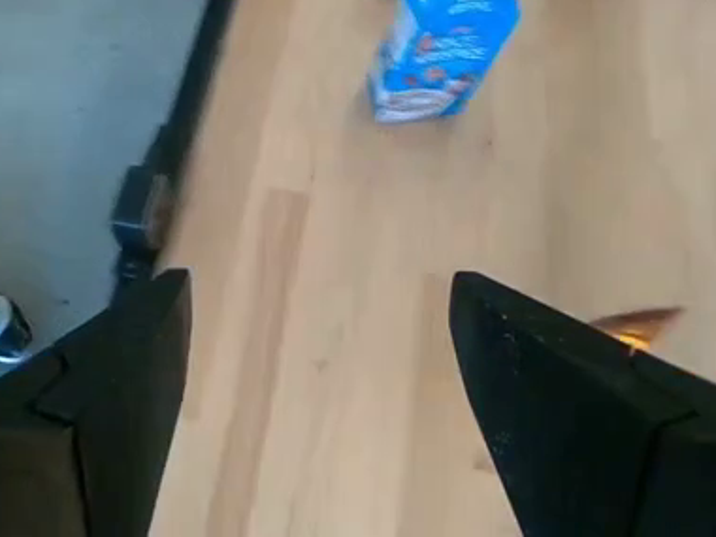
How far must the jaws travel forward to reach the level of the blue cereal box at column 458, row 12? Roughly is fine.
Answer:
13 in
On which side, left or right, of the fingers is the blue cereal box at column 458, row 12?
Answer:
right
